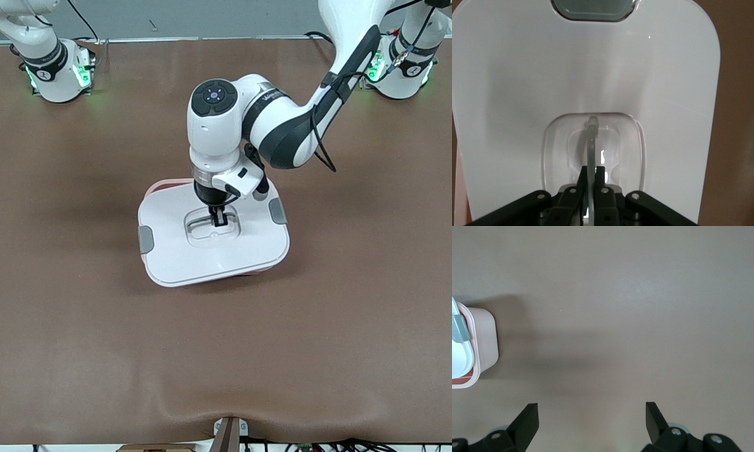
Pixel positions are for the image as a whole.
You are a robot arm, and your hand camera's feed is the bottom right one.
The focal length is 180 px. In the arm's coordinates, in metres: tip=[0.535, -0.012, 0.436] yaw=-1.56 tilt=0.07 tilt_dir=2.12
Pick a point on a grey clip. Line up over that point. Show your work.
Grey clip: pixel (460, 328)
Going straight down, the gripper lands at: (608, 337)
Offset right in the image ≈ -0.352 m
Offset up in the image ≈ 0.047 m
Image right, in the arm's axes = (cos(yaw), sin(yaw)) = (cos(-1.56), sin(-1.56)) = (0.011, -1.000)
Image up, in the arm's axes = (-sin(yaw), cos(yaw)) = (1.000, 0.011)
Move = offset right * image right + offset up * image up = -0.352 * (0.011, -1.000) + 0.047 * (1.000, 0.011) = (0.043, 0.353) m
New position = tip + move = (0.535, -0.012) + (0.043, 0.353) = (0.578, 0.341) m
Distance to move = sqrt(0.043^2 + 0.353^2) = 0.356 m
Lined up before moving (within 0.02 m)? 0.356 >= 0.02, so no
